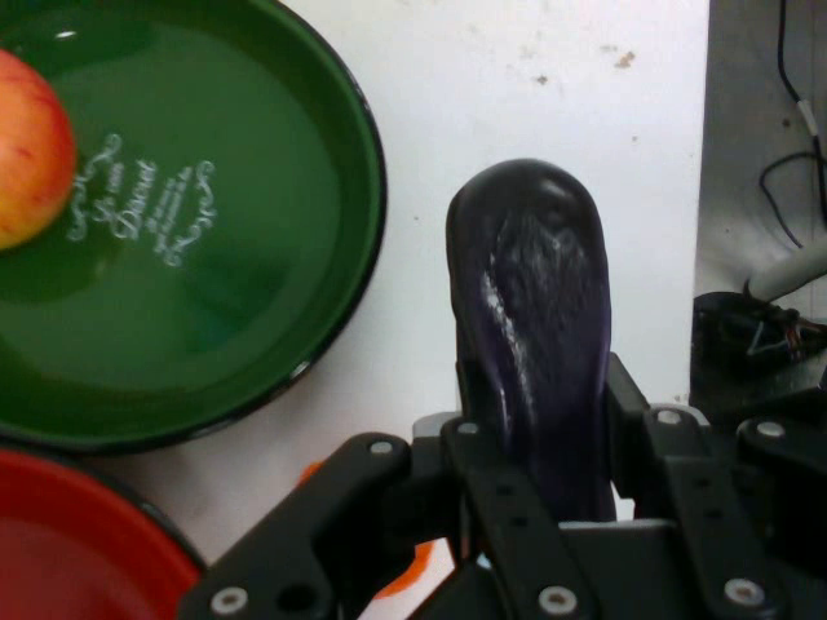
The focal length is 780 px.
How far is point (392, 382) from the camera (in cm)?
34.8
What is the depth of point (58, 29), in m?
0.363
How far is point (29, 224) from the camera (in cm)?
30.7
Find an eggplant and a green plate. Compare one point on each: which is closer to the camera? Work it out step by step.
Eggplant: pixel (530, 350), depth ≈ 17.1 cm
Green plate: pixel (195, 258), depth ≈ 34.8 cm
Comparison: 17.1 < 34.8
Closer to the camera: eggplant
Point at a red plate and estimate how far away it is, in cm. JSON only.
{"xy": [65, 557], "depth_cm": 30.1}
